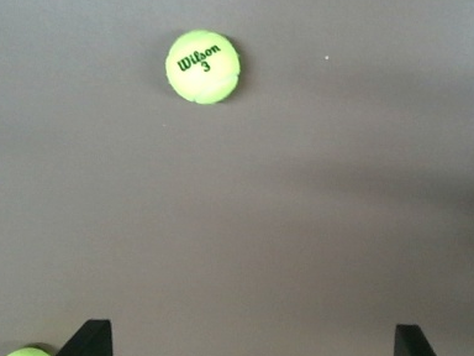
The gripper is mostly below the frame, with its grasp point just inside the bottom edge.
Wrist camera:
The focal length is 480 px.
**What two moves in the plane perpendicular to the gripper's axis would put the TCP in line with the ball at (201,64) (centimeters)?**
The gripper should go 6.4 centimeters to the left and 13.3 centimeters up.

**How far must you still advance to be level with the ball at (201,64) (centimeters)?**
27.9 centimeters in the pointing direction.

